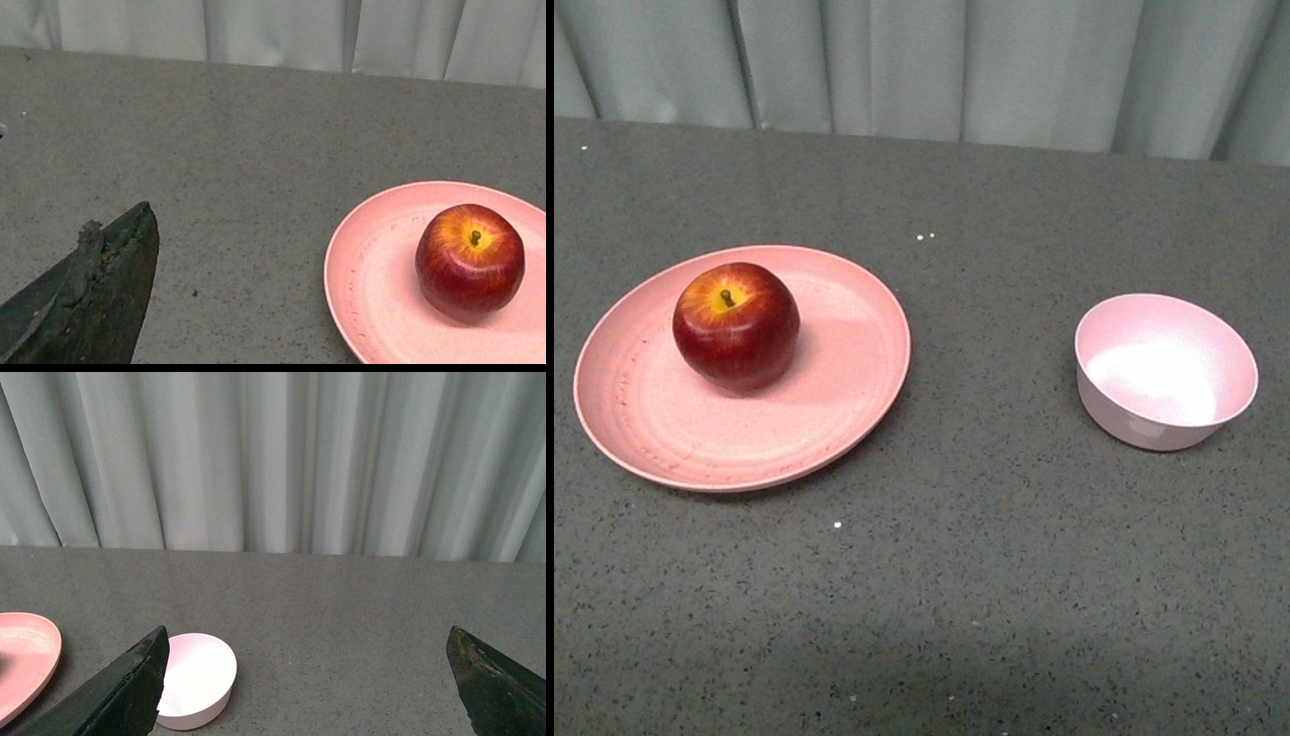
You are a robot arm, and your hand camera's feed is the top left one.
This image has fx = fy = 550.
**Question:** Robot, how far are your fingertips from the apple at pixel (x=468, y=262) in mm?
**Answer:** 303 mm

